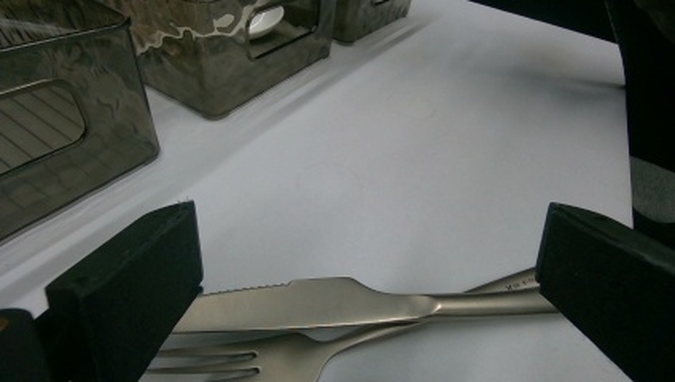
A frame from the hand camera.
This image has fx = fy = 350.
Q: ok so point (296, 328) and point (503, 204), which one is further away from the camera in this shot
A: Point (503, 204).
Q: ok so the knife seen at (319, 303) and point (99, 163), which one is further away from the camera in this shot
A: Point (99, 163).
Q: ok so point (301, 303) and point (188, 62), which one is further away from the camera in this shot
A: Point (188, 62).
Q: ok so point (515, 120) and point (441, 156), which one is further away from the camera in this shot
A: Point (515, 120).
Q: Please give distance of the knife seen at (319, 303) from point (503, 204).
A: Around 5.6 inches.
Q: For the log: distance between point (188, 62) and point (441, 156)?
A: Around 6.9 inches.
